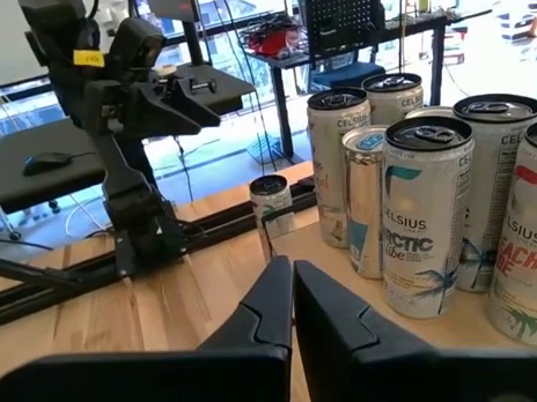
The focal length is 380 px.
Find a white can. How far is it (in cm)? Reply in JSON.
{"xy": [427, 150], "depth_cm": 22.8}
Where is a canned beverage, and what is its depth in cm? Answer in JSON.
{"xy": [363, 140], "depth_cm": 30.5}
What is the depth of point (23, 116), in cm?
285.1
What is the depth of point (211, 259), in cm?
66.5
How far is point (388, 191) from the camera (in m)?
0.258
